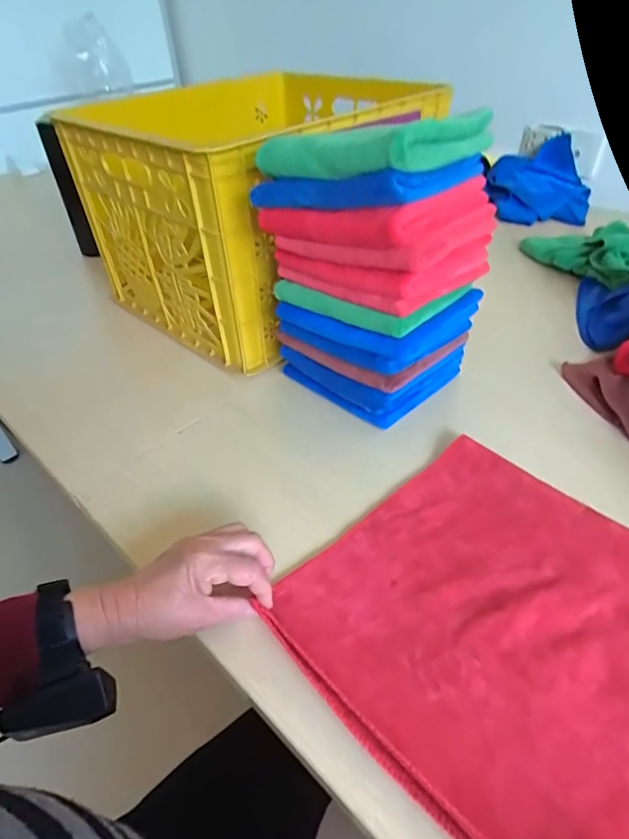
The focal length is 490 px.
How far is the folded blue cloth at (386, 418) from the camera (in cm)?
65.2
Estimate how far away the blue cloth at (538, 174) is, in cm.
114.5
